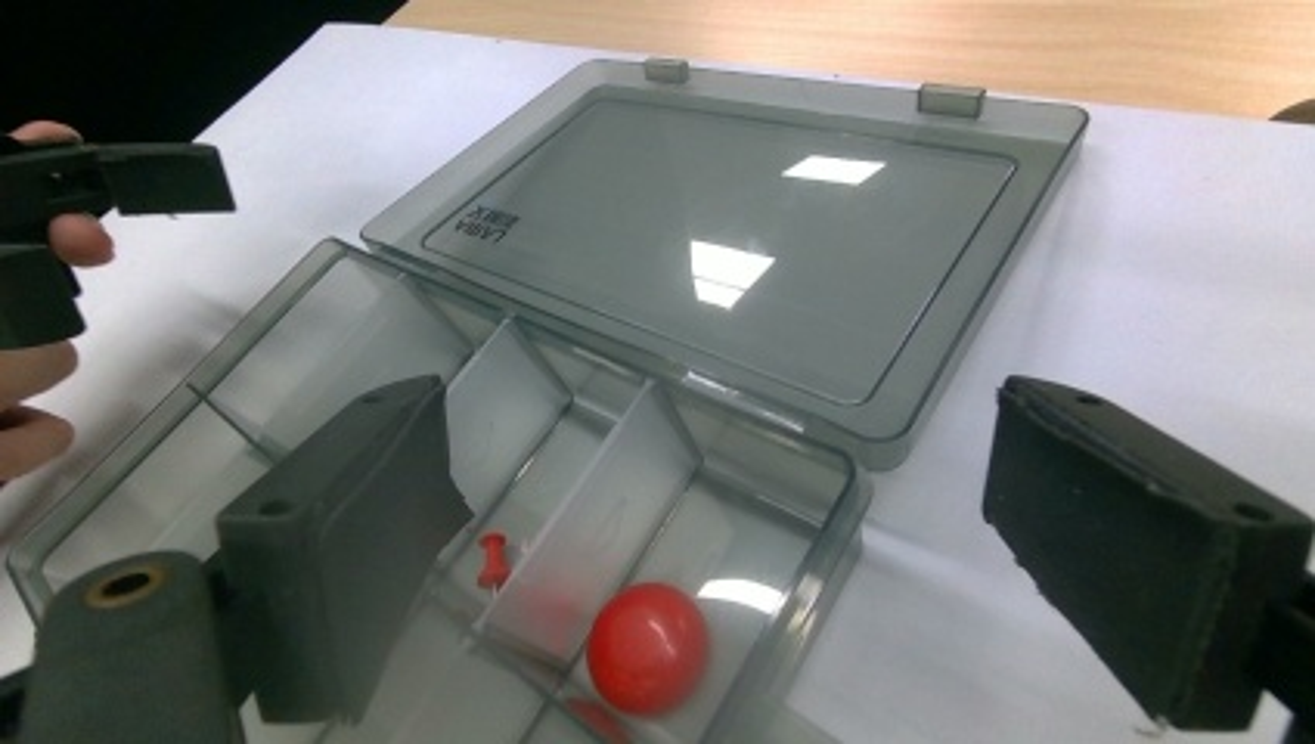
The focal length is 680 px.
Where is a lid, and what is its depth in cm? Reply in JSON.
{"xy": [761, 224], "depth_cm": 22.0}
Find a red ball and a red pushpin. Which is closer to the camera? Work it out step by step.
Red ball: at (646, 652), depth ≈ 14.7 cm
Red pushpin: at (494, 540), depth ≈ 18.1 cm
Compare the depths: 14.7 < 18.1
Closer to the camera: red ball
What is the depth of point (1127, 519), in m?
0.068
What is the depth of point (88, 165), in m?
0.219
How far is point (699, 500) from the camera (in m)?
0.175
